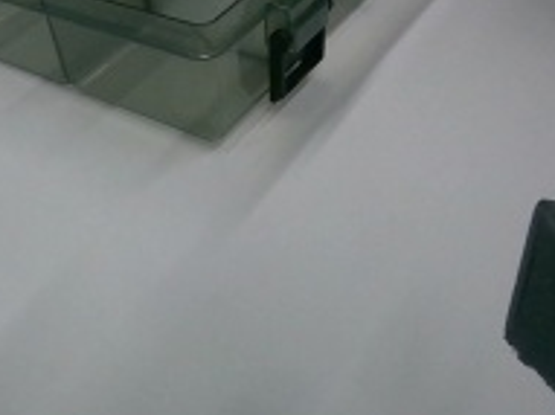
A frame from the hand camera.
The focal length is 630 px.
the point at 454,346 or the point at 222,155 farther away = the point at 222,155
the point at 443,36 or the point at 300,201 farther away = the point at 443,36
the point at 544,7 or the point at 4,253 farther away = the point at 544,7
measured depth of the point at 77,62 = 206mm
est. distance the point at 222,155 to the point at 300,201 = 31mm
